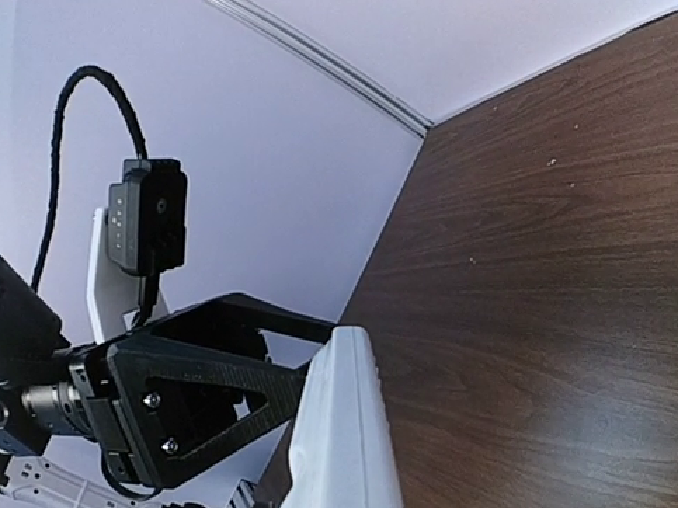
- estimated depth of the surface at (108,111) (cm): 70
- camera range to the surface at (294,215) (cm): 81
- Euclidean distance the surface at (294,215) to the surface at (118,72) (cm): 39
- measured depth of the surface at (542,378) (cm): 34
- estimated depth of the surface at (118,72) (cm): 71
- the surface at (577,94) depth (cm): 49
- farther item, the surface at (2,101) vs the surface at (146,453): surface at (2,101)
